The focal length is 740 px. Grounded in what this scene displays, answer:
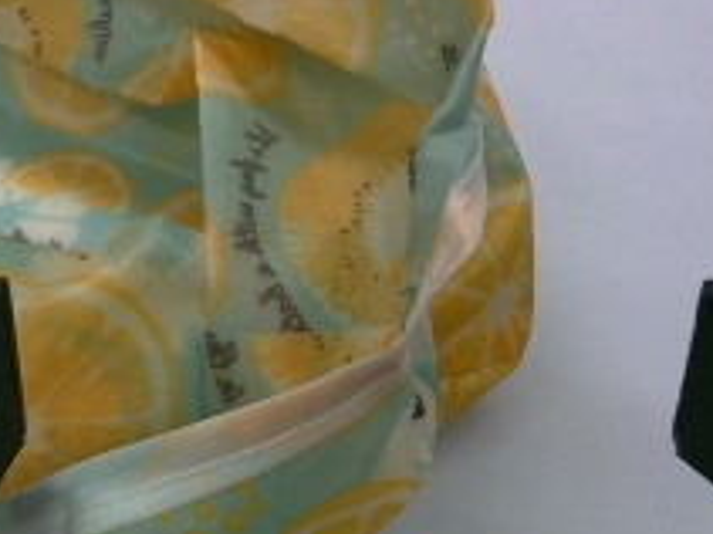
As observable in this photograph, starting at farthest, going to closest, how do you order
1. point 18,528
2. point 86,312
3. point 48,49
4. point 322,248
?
point 48,49, point 322,248, point 86,312, point 18,528

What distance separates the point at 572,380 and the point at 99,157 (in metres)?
0.132

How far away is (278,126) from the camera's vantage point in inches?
5.56

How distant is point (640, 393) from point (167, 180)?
0.127m

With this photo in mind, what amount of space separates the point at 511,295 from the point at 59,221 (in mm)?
109

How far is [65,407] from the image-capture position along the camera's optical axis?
0.349ft

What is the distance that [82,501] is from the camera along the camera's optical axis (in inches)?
3.03

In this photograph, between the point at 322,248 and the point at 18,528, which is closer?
the point at 18,528

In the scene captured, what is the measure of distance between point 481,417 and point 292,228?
0.216 ft

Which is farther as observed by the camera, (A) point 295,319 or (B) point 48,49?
(B) point 48,49

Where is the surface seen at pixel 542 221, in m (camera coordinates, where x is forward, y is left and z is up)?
(0.208, -0.050, 0.013)

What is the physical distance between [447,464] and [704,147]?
0.475 feet

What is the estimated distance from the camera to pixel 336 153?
0.466 ft

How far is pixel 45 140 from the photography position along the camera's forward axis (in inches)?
7.50

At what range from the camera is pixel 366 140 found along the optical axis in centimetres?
14.1

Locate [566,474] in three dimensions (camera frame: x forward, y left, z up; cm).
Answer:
(16.3, -4.4, -4.5)

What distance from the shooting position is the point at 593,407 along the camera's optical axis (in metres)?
0.175

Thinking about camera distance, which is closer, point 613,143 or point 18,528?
point 18,528

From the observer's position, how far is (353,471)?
90mm

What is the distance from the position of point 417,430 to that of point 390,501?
0.010m

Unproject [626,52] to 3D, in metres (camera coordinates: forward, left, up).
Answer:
(0.264, -0.093, 0.075)

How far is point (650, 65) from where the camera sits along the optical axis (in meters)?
0.262

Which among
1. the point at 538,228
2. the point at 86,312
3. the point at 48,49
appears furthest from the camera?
the point at 538,228
